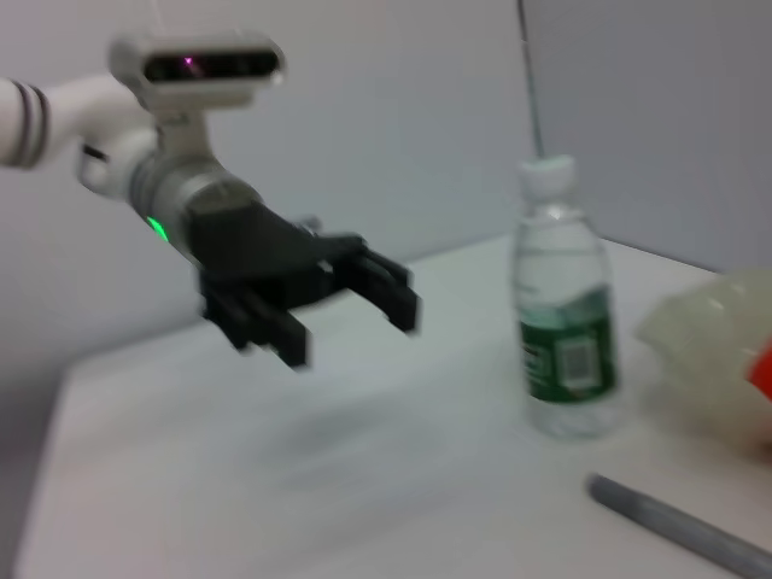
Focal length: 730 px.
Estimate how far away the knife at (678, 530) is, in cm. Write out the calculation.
Actual size ≈ 1.5 cm
Opposite edges: (673, 542), (686, 513)
Size in pixels = sqrt((686 - 673)^2 + (542 - 513)^2) = 32 px
Depth = focal length * actual size / size in pixels = 730 * 1.5 / 32 = 34.2 cm
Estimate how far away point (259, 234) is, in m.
0.380
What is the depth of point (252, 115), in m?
0.799
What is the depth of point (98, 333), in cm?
80.9
